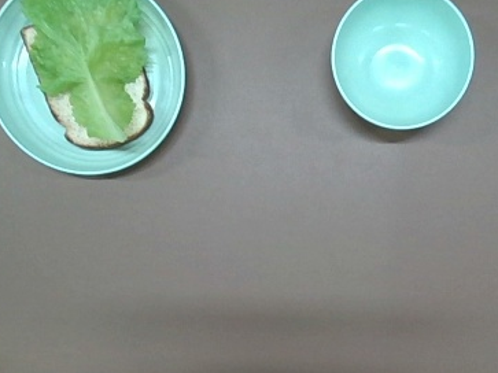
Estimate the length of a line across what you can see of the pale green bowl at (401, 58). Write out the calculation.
Real size ≈ 13.5 cm
Edges: (331, 56), (473, 56)
Apparent size = 473 − 331 = 142 px
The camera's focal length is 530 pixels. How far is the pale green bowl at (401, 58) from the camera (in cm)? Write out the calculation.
Depth = focal length × real size ÷ apparent size = 530 × 13.5 ÷ 142 = 50.4 cm
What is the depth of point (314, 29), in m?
0.547
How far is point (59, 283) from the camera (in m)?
0.574
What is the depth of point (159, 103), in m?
0.545
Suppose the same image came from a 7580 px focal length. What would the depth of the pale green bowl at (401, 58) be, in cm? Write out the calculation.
Depth = focal length × real size ÷ apparent size = 7580 × 13.5 ÷ 142 = 720.6 cm
